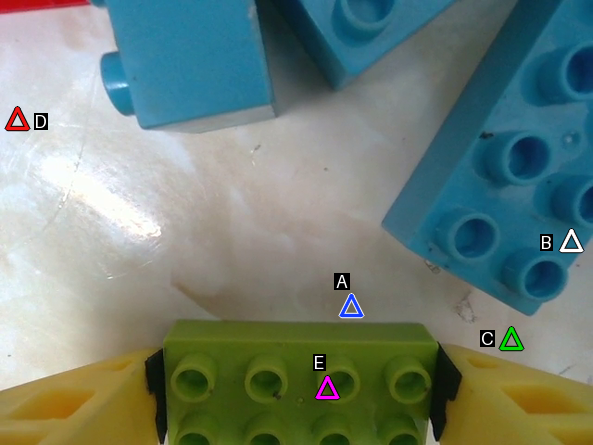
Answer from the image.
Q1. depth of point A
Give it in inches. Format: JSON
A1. {"result_in": 3.6}

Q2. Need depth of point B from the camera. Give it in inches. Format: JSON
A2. {"result_in": 2.7}

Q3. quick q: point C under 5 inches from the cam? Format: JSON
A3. {"result": true}

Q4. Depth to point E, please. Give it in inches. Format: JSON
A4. {"result_in": 3.2}

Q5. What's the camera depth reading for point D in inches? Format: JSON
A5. {"result_in": 3.1}

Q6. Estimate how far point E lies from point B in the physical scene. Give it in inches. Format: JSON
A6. {"result_in": 2.3}

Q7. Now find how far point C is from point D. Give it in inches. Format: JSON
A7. {"result_in": 5.1}

